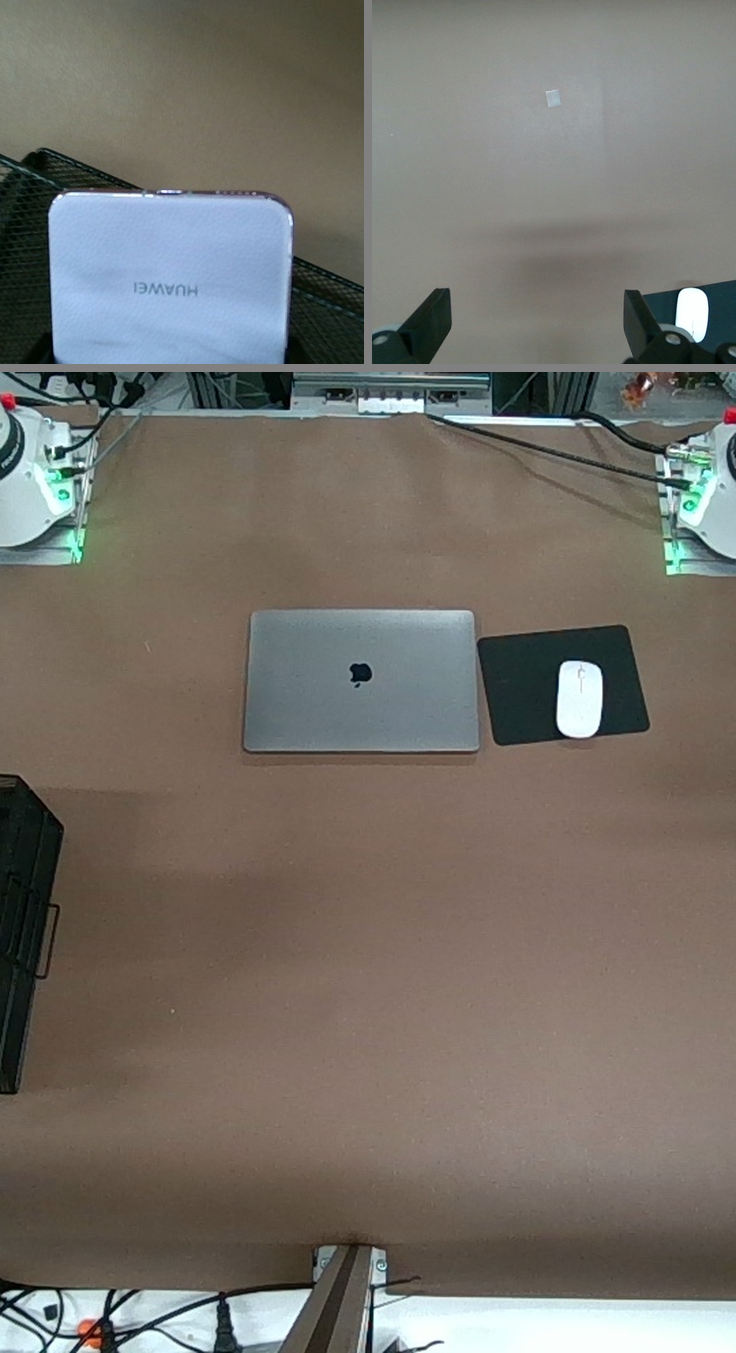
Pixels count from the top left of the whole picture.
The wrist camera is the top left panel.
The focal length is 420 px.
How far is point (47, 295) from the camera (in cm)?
22.4
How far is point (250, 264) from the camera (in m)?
0.118
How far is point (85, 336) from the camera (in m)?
0.125
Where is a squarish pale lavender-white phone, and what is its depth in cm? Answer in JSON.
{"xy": [169, 318], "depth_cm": 12.2}
